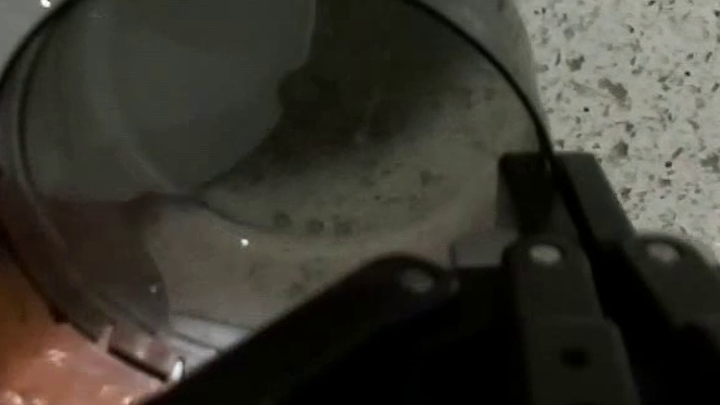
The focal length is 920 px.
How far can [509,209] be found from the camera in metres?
0.150

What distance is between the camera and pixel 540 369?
9.7 cm

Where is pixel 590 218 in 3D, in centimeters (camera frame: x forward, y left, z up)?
(14.2, -3.5, -0.2)

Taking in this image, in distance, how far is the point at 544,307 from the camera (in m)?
0.111

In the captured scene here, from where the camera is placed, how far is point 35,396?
333mm

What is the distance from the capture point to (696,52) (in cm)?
27.8

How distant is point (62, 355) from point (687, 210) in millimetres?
219

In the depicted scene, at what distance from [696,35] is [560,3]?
4.2cm

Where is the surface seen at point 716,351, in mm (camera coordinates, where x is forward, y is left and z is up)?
(100, -38, -16)

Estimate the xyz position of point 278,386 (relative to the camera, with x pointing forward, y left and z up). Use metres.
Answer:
(0.102, 0.009, -0.020)

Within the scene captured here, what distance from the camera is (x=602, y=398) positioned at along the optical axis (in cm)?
9.3

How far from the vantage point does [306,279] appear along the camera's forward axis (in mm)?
229

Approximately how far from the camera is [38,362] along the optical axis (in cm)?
32.7

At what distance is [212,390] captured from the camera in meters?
0.101
